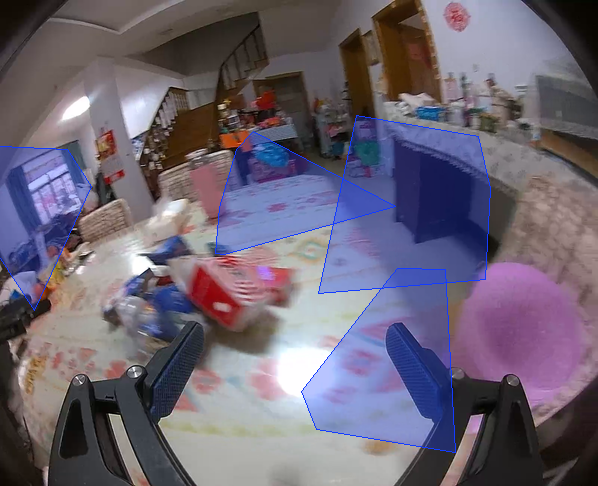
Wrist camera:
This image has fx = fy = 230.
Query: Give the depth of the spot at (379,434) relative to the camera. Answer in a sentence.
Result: It's about 14.1cm away.
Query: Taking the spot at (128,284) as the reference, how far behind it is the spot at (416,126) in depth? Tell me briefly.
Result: Just about 71.1cm.
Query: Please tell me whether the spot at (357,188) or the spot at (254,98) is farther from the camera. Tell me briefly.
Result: The spot at (254,98), by depth.
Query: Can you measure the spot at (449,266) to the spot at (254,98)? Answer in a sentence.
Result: I'd say 423.7cm.
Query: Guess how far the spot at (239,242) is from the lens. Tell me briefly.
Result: Close to 44.3cm.
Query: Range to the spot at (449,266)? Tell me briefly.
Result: Roughly 126.9cm.
